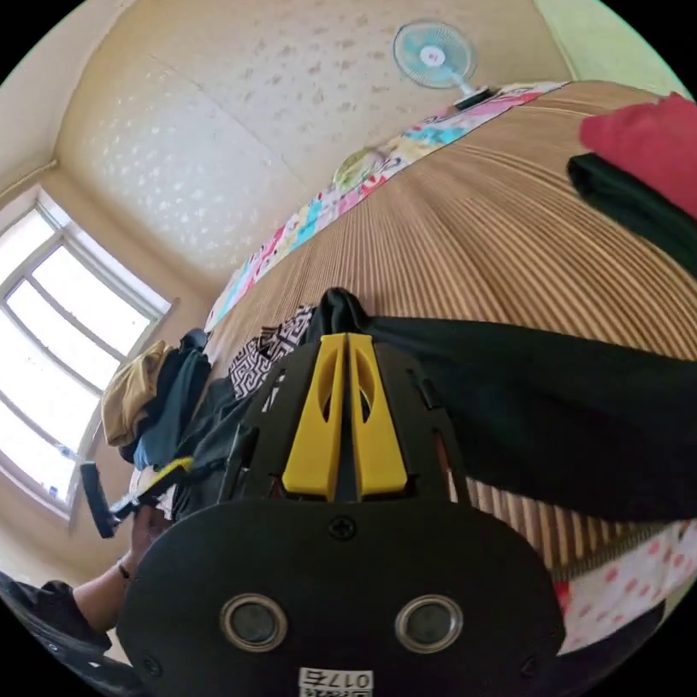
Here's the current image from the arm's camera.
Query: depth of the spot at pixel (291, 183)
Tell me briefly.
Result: The camera is separated from the spot at pixel (291, 183) by 1291 millimetres.
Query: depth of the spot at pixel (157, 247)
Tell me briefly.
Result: The camera is separated from the spot at pixel (157, 247) by 1554 millimetres.
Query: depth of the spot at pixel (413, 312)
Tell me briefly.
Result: The camera is separated from the spot at pixel (413, 312) by 261 millimetres.
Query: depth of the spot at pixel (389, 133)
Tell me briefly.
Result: The camera is separated from the spot at pixel (389, 133) by 1039 millimetres.
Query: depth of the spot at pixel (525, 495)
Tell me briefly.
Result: The camera is separated from the spot at pixel (525, 495) by 102 millimetres.
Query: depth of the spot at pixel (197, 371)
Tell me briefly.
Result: The camera is separated from the spot at pixel (197, 371) by 668 millimetres.
